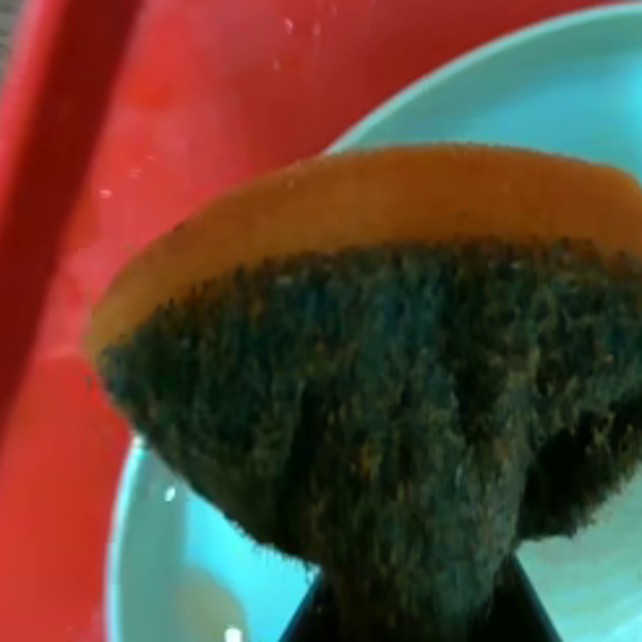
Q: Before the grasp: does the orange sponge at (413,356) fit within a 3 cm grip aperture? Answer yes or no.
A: no
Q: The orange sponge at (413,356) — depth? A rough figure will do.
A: 6 cm
